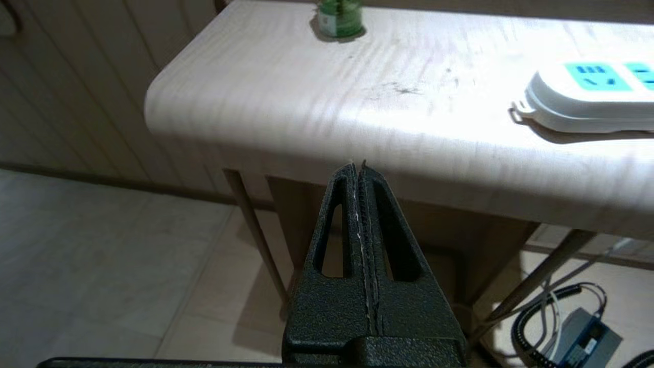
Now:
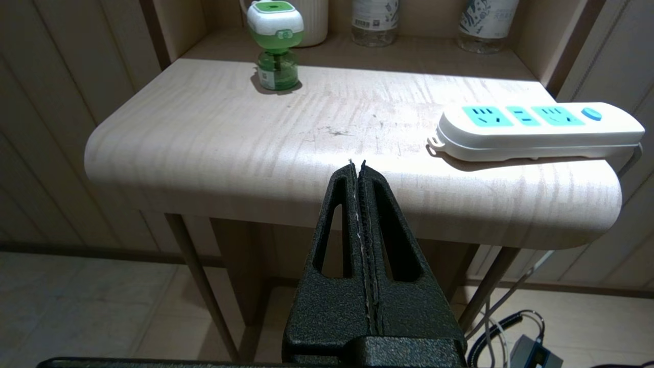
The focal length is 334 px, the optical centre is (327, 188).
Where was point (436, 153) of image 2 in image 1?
[522, 120]
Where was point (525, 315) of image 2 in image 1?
[585, 287]
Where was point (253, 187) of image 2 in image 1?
[310, 148]
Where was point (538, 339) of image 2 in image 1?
[597, 314]
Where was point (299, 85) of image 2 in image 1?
[363, 31]
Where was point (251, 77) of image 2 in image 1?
[310, 22]
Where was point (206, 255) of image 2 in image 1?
[259, 199]
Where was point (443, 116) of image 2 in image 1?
[537, 76]
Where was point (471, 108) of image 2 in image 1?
[576, 65]
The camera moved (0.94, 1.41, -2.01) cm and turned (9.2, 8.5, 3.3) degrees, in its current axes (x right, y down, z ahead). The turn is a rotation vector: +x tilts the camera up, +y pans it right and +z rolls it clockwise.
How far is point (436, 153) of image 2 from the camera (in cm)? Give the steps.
Same point in image 1: (522, 120)
Lens distortion: small
Corrected for the turn = (522, 120) rotated by (-9.2, -8.5, -3.3) degrees = (455, 169)
Shift in x = 455 - 436 = 19 px
Pixels from centre = 455 - 327 = 128 px
Depth = (focal length * move right - pixels from centre * move ahead) / shift = (334 * 0.94 - 128 * (-2.01)) / 19 = (313.96 - (-257.28)) / 19 = 571.24 / 19 = 30.1 cm
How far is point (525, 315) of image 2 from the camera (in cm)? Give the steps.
Same point in image 1: (585, 287)
Lens distortion: small
Corrected for the turn = (585, 287) rotated by (-9.2, -8.5, -3.3) degrees = (531, 322)
Shift in y = 322 - 315 = 7 px, too small to triangulate
Depth by eye: about 103.9 cm
